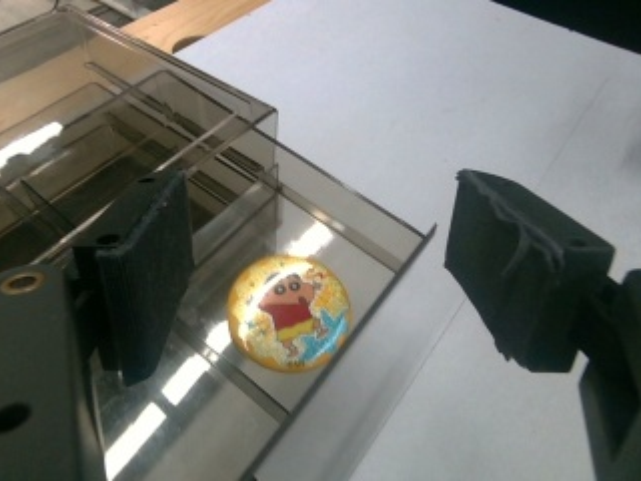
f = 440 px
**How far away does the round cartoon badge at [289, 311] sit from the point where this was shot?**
15.1 centimeters, roughly.

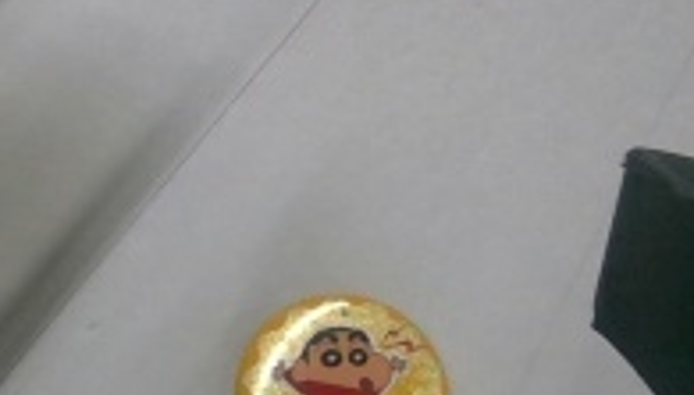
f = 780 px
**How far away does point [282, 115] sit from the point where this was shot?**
19.6 centimeters, roughly.

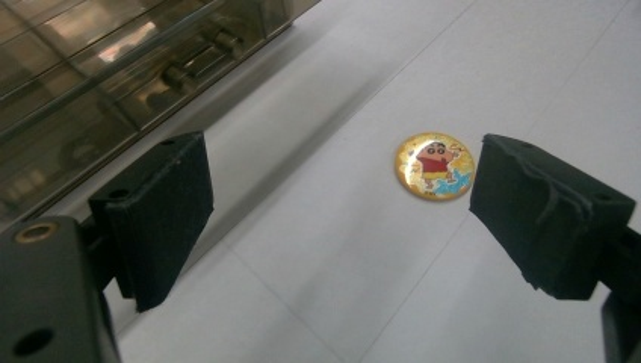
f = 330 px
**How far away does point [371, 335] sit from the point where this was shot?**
14.9 centimeters, roughly.

